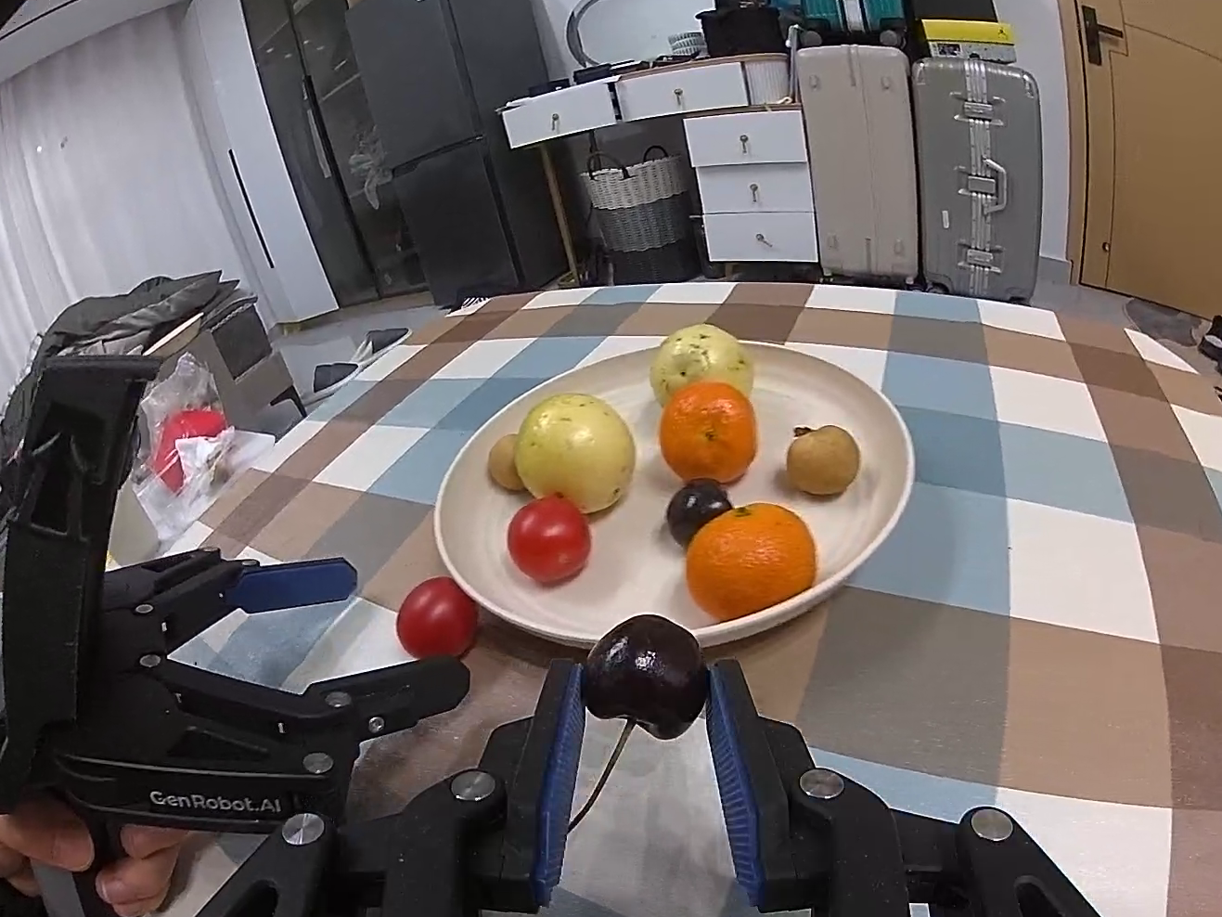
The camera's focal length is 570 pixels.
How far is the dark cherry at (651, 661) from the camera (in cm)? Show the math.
Physical size: about 2.5 cm
Edge pixels: (630, 725), (666, 619)
Apparent size = sqrt((666 - 630)^2 + (725 - 619)^2) = 112 px
Distance from the camera = focal length * physical size / apparent size = 570 * 2.5 / 112 = 12.7 cm
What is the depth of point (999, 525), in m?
0.21
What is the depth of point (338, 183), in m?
2.27
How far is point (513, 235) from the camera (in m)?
2.05
